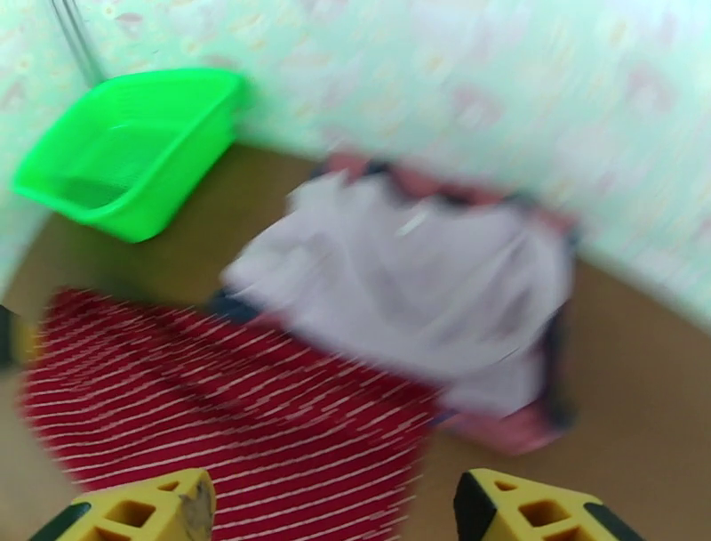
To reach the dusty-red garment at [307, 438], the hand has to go left.
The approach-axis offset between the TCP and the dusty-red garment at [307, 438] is 14.0cm.
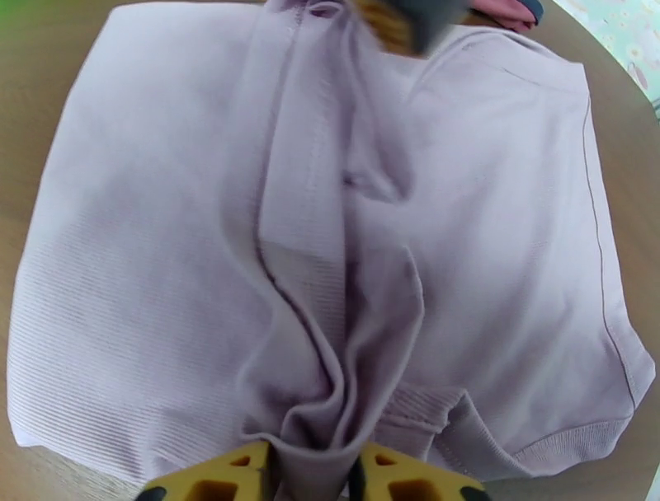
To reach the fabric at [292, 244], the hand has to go left.
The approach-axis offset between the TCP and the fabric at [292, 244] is 5.3cm.
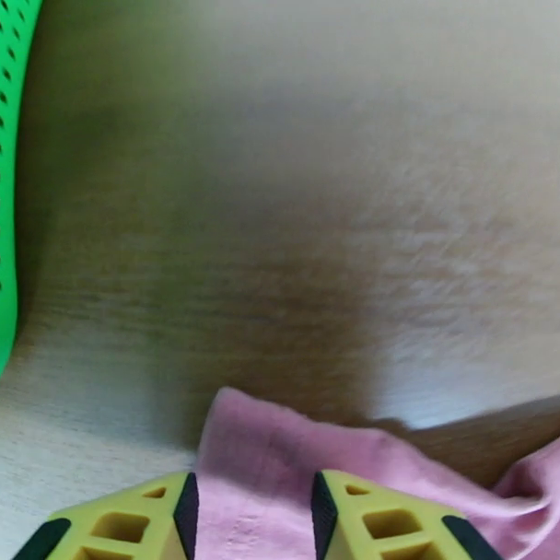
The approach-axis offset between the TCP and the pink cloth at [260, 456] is 0.9cm.
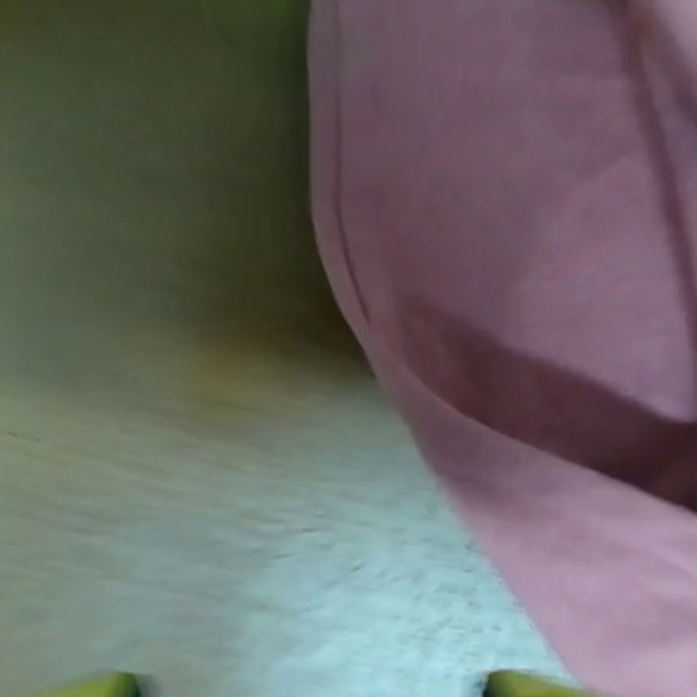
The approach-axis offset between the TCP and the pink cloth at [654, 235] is 5.9cm.
